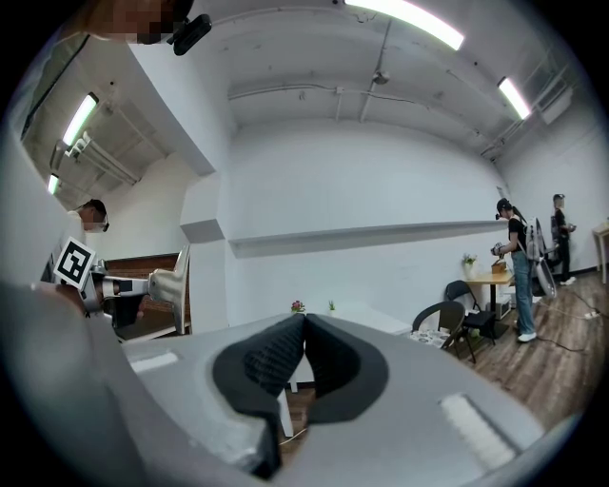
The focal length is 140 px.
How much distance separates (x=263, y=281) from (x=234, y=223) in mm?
597

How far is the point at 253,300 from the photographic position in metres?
1.233

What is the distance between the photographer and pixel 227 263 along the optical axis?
1.159 meters

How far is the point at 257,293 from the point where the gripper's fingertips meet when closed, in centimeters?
129.4

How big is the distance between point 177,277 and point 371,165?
1.783 metres

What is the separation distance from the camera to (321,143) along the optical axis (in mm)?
1477

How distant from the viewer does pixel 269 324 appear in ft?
0.299

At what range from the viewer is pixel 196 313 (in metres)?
1.019

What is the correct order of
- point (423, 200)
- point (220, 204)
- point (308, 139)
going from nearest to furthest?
point (220, 204), point (423, 200), point (308, 139)

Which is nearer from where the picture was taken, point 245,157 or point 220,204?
point 220,204

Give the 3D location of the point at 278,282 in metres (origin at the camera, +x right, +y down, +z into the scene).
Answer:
(-0.253, 0.370, 1.272)

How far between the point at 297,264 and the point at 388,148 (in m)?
1.801

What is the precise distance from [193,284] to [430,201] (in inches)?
102.28

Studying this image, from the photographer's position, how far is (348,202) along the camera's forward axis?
1.283 m

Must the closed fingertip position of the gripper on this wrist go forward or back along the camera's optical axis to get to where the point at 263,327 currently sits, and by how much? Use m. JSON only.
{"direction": "back", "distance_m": 0.021}

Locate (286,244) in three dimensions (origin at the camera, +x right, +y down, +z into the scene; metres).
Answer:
(-0.182, 0.023, 1.352)

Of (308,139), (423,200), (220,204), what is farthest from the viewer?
(308,139)

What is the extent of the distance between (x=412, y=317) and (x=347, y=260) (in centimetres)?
93.7

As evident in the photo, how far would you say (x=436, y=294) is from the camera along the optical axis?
1.230 m

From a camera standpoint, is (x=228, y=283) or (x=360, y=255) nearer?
(x=228, y=283)

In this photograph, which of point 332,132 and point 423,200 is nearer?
point 423,200

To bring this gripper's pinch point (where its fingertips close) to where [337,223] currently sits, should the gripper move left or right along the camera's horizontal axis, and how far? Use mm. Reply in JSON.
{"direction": "right", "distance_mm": 280}

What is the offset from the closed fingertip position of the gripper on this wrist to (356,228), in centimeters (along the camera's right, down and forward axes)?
(46.0, -17.7, 114.6)

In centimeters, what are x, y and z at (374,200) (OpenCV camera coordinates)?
(66.5, -41.2, 129.3)

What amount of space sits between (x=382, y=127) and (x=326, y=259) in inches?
80.09

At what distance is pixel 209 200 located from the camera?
109.6cm

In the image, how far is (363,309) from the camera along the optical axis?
115.3cm
